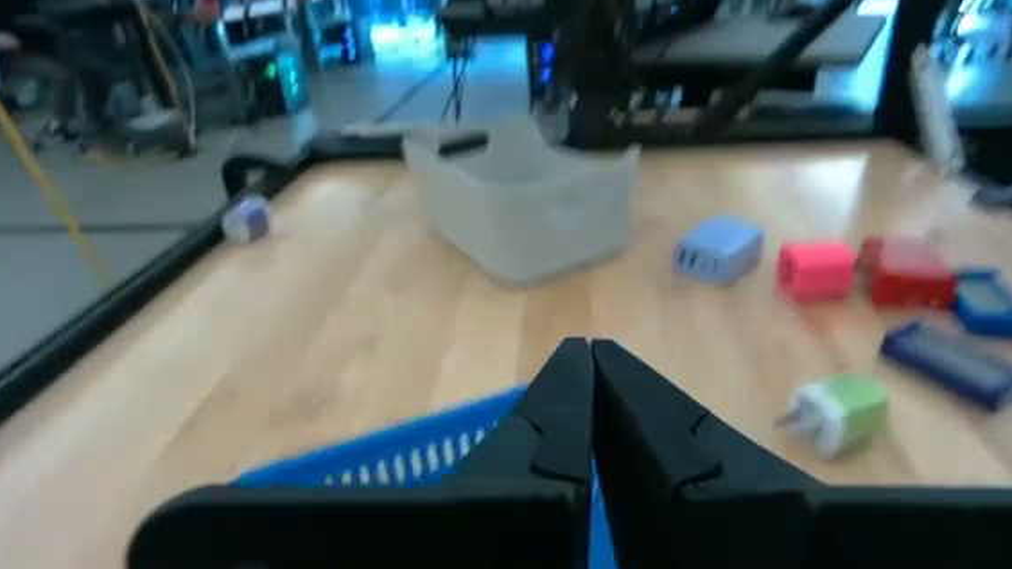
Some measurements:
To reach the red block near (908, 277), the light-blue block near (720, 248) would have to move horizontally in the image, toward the right.
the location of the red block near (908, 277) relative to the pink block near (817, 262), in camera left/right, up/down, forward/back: 54 mm to the right, 9 mm down and 14 mm back
